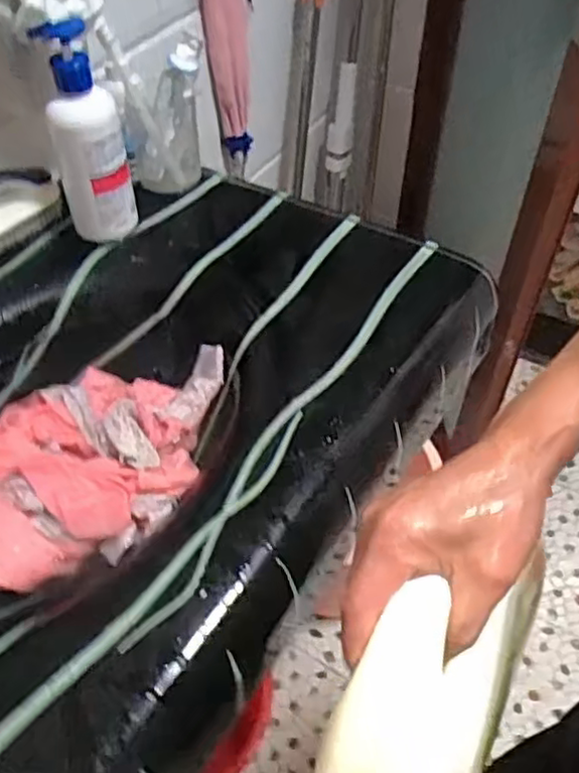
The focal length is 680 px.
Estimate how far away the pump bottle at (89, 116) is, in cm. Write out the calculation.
Edges: (59, 20), (112, 242)
True size: about 22.4 cm
Apparent size = sqrt((112 - 59)^2 + (242 - 20)^2) = 228 px
Depth = focal length * true size / apparent size = 680 * 22.4 / 228 = 66.8 cm
